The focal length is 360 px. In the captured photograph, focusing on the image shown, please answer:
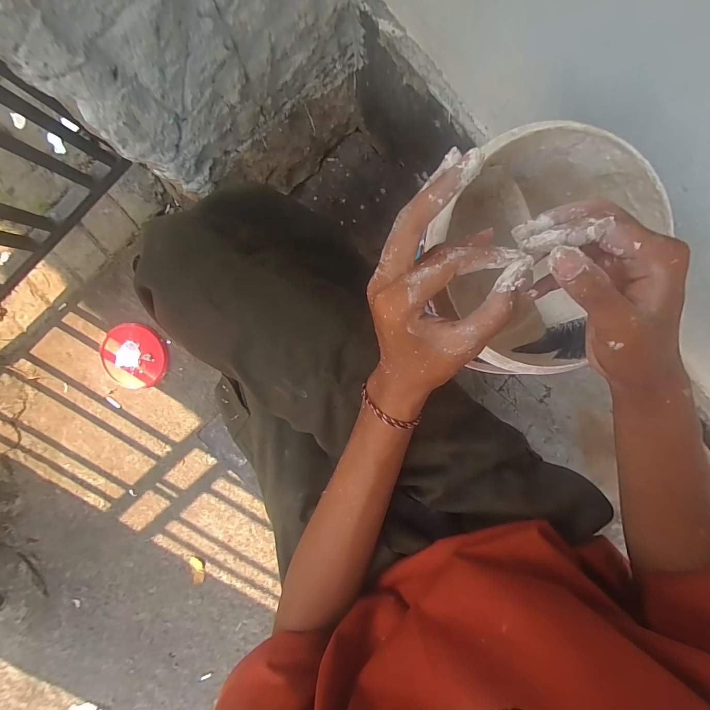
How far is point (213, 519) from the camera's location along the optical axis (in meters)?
1.077

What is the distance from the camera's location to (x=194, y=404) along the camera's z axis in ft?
3.434

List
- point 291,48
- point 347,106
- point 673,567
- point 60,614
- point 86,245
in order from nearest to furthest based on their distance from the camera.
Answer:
point 673,567
point 291,48
point 347,106
point 86,245
point 60,614

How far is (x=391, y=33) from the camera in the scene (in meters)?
0.534

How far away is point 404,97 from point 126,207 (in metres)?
0.780

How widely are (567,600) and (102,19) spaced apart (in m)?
0.623

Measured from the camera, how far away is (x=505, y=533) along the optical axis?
0.926 feet

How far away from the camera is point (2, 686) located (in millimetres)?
1107

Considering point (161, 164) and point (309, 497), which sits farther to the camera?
point (161, 164)

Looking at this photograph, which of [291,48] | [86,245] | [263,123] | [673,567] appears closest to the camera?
[673,567]

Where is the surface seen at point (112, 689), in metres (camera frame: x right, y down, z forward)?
(-0.743, 1.025, 1.104)

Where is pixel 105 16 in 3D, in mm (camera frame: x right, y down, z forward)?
(-241, -327, 348)

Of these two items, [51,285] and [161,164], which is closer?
[161,164]

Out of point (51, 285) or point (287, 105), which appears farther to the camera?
point (51, 285)

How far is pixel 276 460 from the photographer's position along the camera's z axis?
367mm

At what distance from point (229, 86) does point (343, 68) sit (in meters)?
0.264

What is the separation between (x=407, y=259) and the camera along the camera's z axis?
0.224 m

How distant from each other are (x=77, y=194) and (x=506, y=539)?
107.3cm

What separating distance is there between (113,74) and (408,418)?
485 mm

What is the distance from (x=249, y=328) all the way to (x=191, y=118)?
0.421 m

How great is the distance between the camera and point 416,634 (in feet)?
0.850

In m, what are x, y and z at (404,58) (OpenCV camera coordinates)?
(0.075, -0.449, 0.546)

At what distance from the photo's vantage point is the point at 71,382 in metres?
1.028
